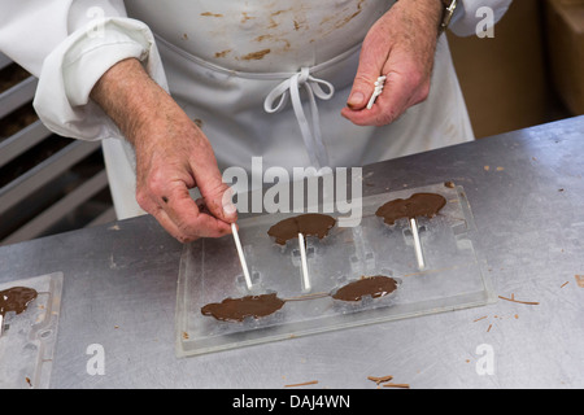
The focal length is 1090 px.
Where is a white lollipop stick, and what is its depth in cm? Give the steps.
Location: (242, 256)
Opposite edges: (232, 223), (251, 288)
Size in the image = sqrt((251 - 232)^2 + (288 - 223)^2) = 68 px
Actual size: about 7.1 cm
Distance = focal length * actual size / size in the image = 1090 * 7.1 / 68 = 113.8 cm
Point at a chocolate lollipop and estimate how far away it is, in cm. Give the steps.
Location: (413, 213)
Opposite edges: (418, 266), (419, 193)
Size in the image = sqrt((419 - 418)^2 + (266 - 193)^2) = 73 px
Actual size: about 7.8 cm
Distance = focal length * actual size / size in the image = 1090 * 7.8 / 73 = 116.5 cm
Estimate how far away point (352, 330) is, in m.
1.08
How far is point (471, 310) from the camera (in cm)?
106.6
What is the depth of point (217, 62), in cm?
132.7
